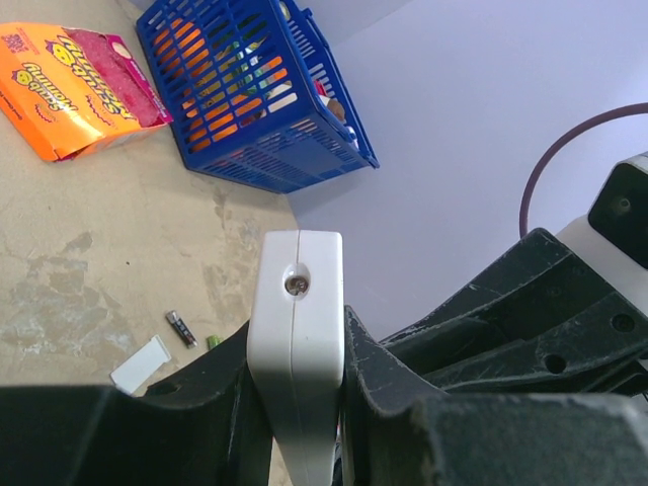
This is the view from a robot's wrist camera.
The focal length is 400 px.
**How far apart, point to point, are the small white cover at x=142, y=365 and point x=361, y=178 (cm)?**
~61.3 cm.

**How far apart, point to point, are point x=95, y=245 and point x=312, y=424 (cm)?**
~31.5 cm.

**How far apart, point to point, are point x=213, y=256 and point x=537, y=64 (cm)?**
~69.3 cm.

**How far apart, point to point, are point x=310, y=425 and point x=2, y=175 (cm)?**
~31.7 cm.

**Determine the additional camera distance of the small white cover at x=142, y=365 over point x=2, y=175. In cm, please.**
~5.0 cm.

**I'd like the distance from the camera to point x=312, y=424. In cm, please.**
~10.4 cm.

